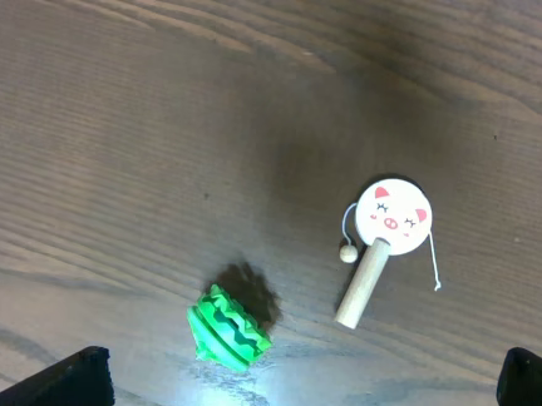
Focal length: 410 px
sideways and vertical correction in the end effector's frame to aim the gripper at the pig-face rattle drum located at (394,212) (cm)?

6.3 centimeters right / 3.8 centimeters down

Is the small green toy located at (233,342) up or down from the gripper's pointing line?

down

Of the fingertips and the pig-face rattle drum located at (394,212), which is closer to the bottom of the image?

the fingertips

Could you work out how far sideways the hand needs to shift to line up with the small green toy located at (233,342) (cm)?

3.6 centimeters left

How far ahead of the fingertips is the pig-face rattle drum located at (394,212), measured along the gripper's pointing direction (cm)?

17.4 centimeters

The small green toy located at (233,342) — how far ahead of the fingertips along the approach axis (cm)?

10.4 centimeters

